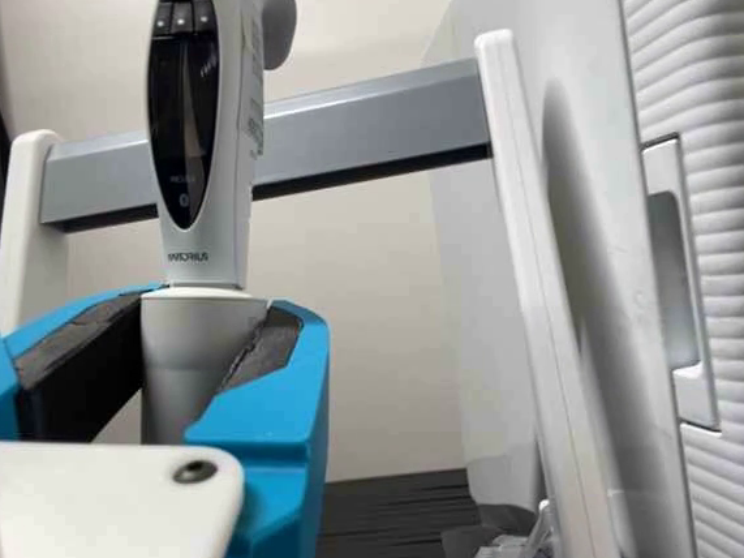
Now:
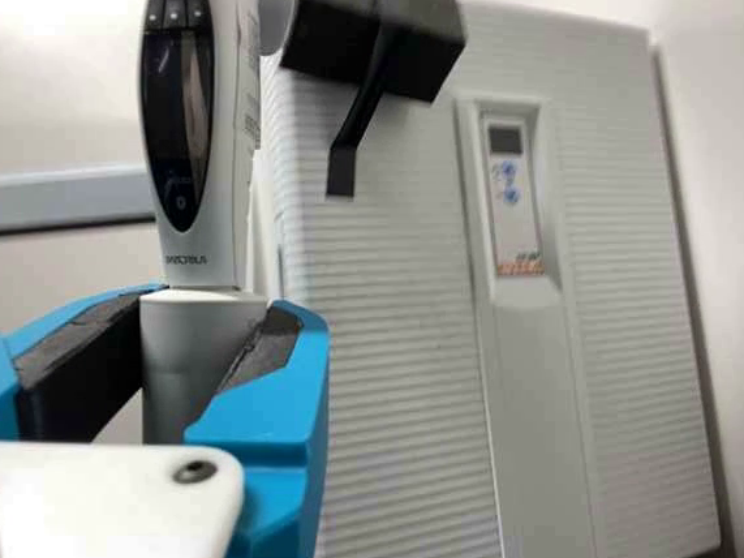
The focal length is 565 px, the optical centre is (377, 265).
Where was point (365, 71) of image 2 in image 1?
out of view
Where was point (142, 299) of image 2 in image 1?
on the gripper
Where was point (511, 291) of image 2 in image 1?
out of view
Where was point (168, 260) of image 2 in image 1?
moved
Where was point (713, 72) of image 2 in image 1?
out of view
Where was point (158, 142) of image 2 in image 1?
on the gripper
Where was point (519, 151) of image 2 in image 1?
out of view
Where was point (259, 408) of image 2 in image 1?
on the gripper
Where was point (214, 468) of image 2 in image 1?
on the gripper
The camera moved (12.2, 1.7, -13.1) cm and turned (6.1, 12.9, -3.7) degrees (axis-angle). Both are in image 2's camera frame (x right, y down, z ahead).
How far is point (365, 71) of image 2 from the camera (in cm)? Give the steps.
Match in image 1: out of view, so can't triangulate
Depth ≈ 35.7 cm
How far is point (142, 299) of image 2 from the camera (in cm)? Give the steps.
Match in image 1: it moves with the camera, so can't triangulate
Depth ≈ 11.5 cm
